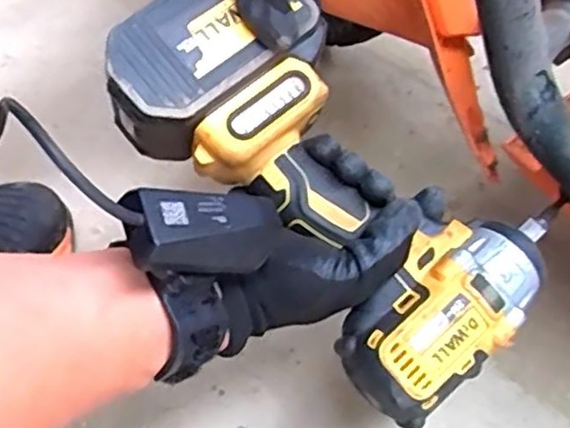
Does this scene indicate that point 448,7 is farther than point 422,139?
No

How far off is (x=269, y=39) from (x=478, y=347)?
19.5cm

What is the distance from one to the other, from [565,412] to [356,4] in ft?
0.999

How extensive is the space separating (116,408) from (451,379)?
23.7 centimetres

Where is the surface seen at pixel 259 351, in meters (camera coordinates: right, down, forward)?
(-0.018, 0.098, 0.484)

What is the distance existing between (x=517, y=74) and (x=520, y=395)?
22.6cm

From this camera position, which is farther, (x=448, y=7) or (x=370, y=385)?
(x=448, y=7)

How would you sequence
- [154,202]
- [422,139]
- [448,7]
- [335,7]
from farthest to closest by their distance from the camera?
[422,139] → [335,7] → [448,7] → [154,202]

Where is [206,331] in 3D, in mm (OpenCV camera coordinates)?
(-36, 53, 305)

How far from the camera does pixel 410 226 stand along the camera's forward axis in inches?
13.83

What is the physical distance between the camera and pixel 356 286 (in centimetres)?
34.0

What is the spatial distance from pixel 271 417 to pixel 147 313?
0.646ft

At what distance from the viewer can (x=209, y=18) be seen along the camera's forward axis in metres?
0.359

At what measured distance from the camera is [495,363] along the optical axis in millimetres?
479

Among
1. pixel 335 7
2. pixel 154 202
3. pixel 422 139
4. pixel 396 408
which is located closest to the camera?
pixel 154 202

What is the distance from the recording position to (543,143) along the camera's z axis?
0.373 meters

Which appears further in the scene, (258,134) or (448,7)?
(448,7)

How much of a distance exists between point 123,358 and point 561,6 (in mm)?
294

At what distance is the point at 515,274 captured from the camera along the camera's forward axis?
36.5cm

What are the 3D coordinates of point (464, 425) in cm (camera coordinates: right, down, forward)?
(11.9, 14.0, 45.2)

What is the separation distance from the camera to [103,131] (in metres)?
0.624

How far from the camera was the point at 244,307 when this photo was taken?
33.4 centimetres

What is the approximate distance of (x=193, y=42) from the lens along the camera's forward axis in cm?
35.5
